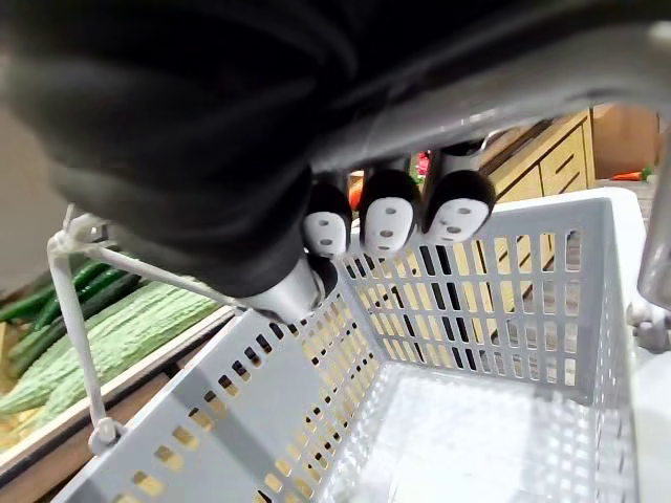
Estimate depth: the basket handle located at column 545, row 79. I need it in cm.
I'd say 4.5 cm.

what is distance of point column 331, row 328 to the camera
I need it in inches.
It's 13.1 in away.

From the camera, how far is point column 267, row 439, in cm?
I'd say 26.5 cm.

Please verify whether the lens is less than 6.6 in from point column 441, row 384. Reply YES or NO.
NO

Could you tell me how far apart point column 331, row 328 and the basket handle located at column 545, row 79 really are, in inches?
That's roughly 12.0 in.

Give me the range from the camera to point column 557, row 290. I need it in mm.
Close to 234 mm.

